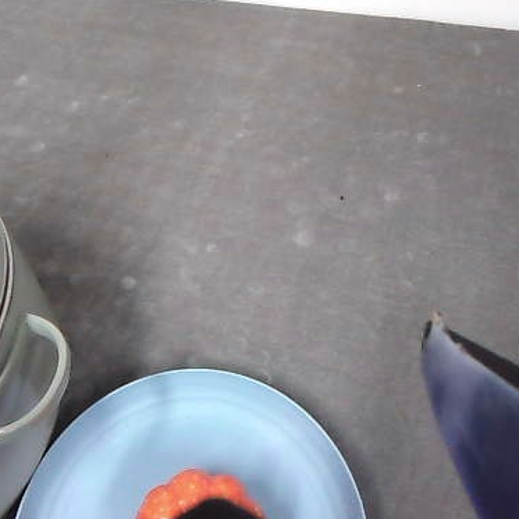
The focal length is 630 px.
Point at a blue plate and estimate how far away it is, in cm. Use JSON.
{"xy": [212, 420], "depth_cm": 41.0}
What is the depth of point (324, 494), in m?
0.374
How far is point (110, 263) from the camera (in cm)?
50.6
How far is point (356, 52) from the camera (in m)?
0.670
